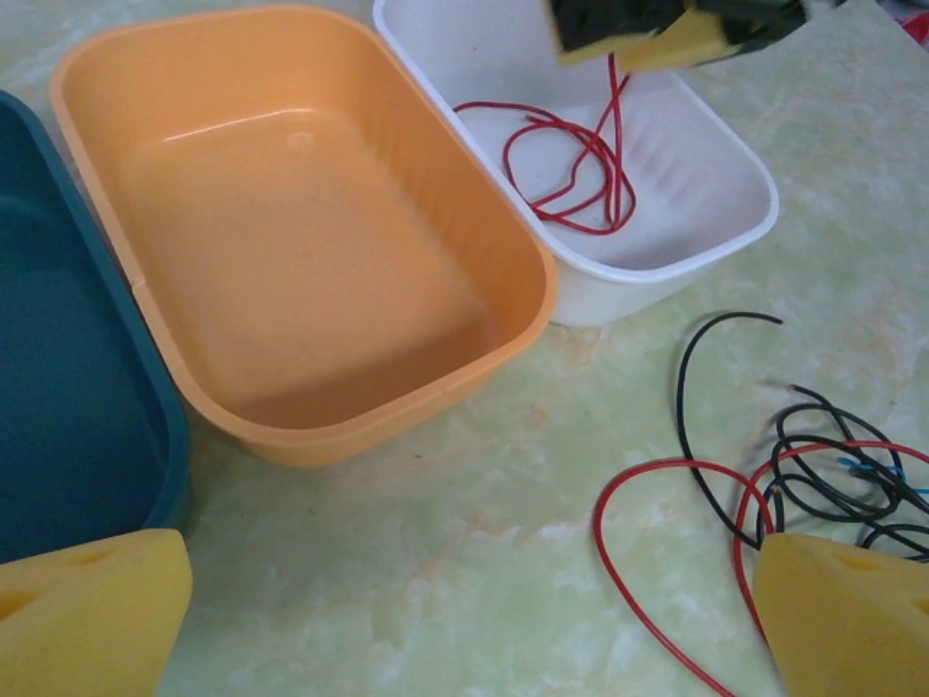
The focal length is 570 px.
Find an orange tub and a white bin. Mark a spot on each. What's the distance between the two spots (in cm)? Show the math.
Orange tub: pixel (330, 267), depth ~ 30.5 cm
White bin: pixel (707, 192), depth ~ 35.2 cm
Gap across the image ~ 22.9 cm
Depth gap = 35.2 - 30.5 = 4.7 cm
Distance = sqrt(gap across the image**2 + depth gap**2) = sqrt(22.9**2 + 4.7**2) = 23.4 cm
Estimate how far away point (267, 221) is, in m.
0.313
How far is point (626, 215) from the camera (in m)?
0.370
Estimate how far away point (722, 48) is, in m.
0.255
